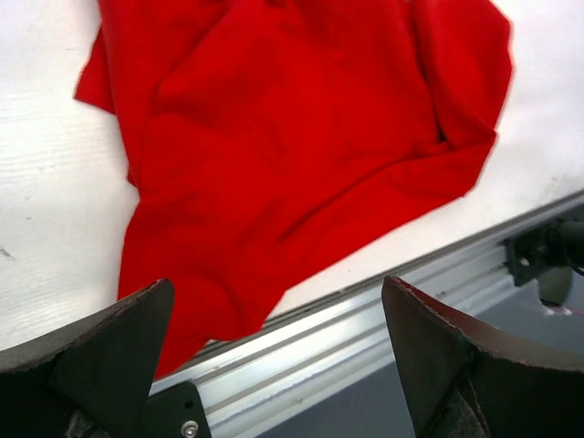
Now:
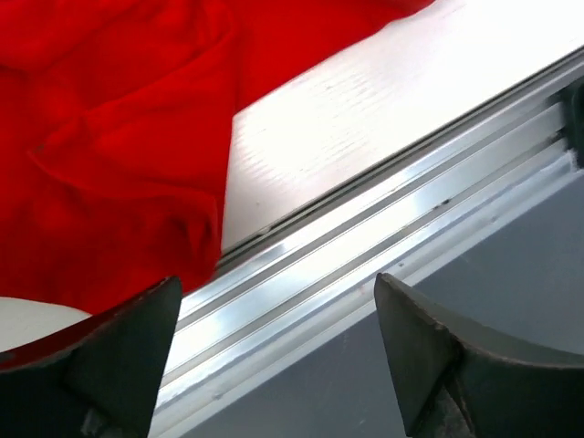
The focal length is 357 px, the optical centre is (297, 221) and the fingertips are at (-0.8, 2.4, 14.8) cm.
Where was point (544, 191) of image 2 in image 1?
[498, 296]
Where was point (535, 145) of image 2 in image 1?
[490, 268]
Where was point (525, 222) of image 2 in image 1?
[487, 314]
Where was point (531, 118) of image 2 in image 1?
[487, 252]
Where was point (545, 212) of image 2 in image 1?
[496, 311]
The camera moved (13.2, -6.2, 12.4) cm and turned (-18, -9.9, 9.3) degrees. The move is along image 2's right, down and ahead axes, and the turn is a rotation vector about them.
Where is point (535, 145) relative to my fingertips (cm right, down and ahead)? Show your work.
Match in image 1: (490, 268)
Lens distortion: small
With the camera's turn undone = (490, 268) rotated by (18, 9.9, -9.3) degrees = (581, 111)
Shift in x = 581 - 535 = 46 px
Pixels from centre = 581 - 297 = 284 px
Depth = (focal length * move right - pixels from centre * move ahead) / shift = (357 * 13.2 - 284 * 12.4) / 46 = (4712.4 - 3521.6) / 46 = 1190.8 / 46 = 25.9 cm
Right of the camera ≈ 17.5 cm
Down from the camera ≈ -5.6 cm
From the fingertips = (right, down, depth) - fingertips = (17.5, -5.6, 25.9) - (-0.8, 2.4, 14.8) = (18.3, -8.0, 11.1) cm
Between the fingers? no
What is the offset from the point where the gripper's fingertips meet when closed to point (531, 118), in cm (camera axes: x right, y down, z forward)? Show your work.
Match in image 1: (487, 252)
Lens distortion: small
With the camera's turn undone = (487, 252) rotated by (18, 9.9, -9.3) degrees = (578, 93)
Shift in x = 578 - 531 = 47 px
Pixels from centre = 578 - 297 = 281 px
Depth = (focal length * move right - pixels from centre * move ahead) / shift = (357 * 13.2 - 281 * 12.4) / 47 = (4712.4 - 3484.4) / 47 = 1228 / 47 = 26.1 cm
Right of the camera ≈ 17.3 cm
Down from the camera ≈ -7.7 cm
From the fingertips = (right, down, depth) - fingertips = (17.3, -7.7, 26.1) - (-0.8, 2.4, 14.8) = (18.1, -10.1, 11.3) cm
Between the fingers? no
